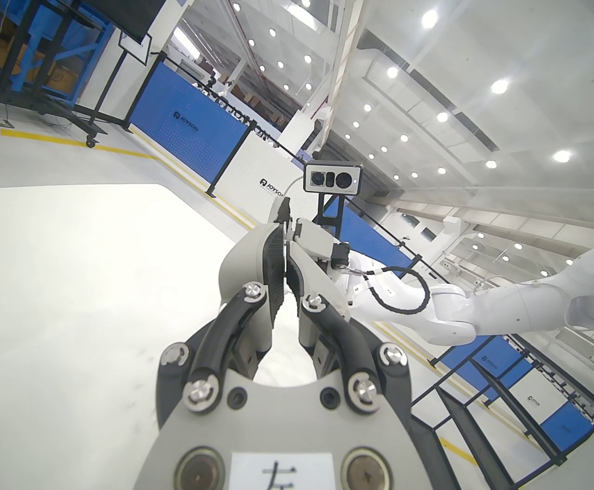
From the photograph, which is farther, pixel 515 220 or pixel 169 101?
pixel 515 220

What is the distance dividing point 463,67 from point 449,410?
427.0 cm

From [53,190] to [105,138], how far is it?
8.441 ft

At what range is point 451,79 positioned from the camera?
3.24 m

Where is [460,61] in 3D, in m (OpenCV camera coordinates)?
(2.451, -2.629, 2.884)

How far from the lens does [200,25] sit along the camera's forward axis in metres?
5.11

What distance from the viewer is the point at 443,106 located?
151.93 inches

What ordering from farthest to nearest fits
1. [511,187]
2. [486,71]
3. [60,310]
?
1. [511,187]
2. [486,71]
3. [60,310]

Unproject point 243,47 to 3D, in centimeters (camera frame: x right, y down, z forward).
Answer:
(-114.7, -503.0, 536.7)

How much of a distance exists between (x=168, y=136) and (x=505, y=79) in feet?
14.90

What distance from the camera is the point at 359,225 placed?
303.8 centimetres

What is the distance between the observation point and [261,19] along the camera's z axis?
4.56 meters

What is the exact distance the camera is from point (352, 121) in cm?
609.1

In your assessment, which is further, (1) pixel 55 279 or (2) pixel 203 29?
(2) pixel 203 29

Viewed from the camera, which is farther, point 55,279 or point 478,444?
point 478,444

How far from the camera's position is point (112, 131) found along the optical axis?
2.43 meters

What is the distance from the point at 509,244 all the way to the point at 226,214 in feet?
19.81

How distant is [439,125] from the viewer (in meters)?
4.26

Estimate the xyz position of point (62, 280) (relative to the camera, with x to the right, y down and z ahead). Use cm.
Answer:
(-27.3, 4.3, 25.0)

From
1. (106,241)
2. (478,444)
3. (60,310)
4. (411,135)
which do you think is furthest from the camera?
(411,135)

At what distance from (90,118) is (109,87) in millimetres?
360

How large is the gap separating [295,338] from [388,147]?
6.80m

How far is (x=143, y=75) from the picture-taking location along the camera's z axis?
2557 mm
